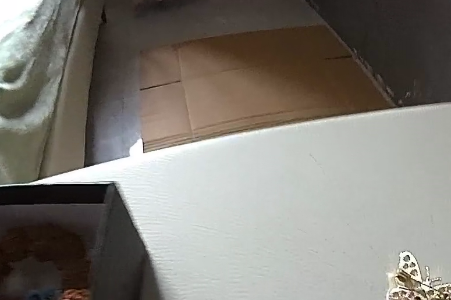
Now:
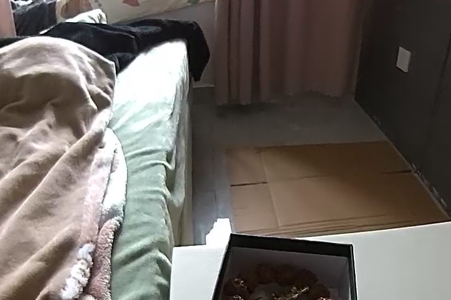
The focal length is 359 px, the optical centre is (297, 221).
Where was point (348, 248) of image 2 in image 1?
[110, 189]
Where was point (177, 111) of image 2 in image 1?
[46, 18]
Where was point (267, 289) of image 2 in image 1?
[23, 269]
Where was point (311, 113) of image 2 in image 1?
[239, 1]
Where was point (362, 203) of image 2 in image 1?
[292, 95]
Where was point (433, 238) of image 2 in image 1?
[334, 141]
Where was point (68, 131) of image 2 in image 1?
out of view
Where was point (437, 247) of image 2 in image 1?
[340, 158]
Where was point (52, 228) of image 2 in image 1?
out of view
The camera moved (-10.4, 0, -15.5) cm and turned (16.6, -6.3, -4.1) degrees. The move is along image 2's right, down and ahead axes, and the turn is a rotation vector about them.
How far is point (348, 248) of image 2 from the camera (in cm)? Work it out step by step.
Match in image 1: (110, 189)
Lens distortion: too large to triangulate
Depth ≈ 29.6 cm
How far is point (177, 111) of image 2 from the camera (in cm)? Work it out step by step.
Match in image 1: (46, 18)
Lens distortion: too large to triangulate
Depth ≈ 72.1 cm
